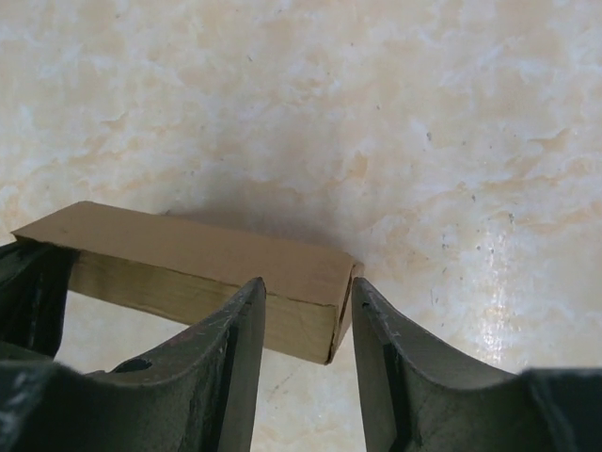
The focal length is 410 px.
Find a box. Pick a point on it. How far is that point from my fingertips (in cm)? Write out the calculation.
Where the fingertips would meet: pixel (308, 285), depth: about 14.9 cm
Box: pixel (165, 266), depth: about 20.7 cm
Ahead = object depth - fingertip depth = 20.7 - 14.9 = 5.8 cm
Right of the fingertips: about -7.5 cm
Down from the fingertips: about -0.1 cm
Total distance = sqrt(ahead^2 + right^2 + down^2) = sqrt(5.8^2 + (-7.5)^2 + (-0.1)^2) = 9.5 cm
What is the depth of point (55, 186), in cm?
36.4
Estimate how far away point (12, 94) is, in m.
0.371
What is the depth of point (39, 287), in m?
0.219
